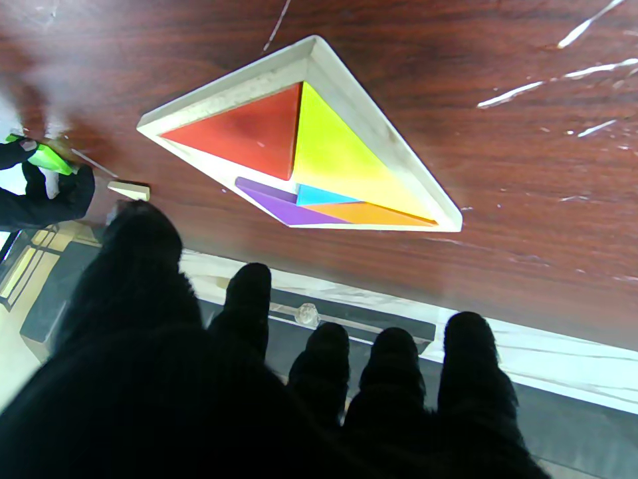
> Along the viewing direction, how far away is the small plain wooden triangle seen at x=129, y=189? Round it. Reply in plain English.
Its depth is about 36 cm.
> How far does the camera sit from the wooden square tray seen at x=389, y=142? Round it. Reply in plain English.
It's about 18 cm away.
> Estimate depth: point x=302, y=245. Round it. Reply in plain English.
Roughly 40 cm from the viewpoint.
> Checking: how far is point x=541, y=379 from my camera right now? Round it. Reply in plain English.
The camera is 50 cm from point x=541, y=379.
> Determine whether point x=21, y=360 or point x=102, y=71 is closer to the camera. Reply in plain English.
Point x=102, y=71, it seems.
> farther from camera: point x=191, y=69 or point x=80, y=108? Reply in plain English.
Point x=80, y=108, it's more distant.
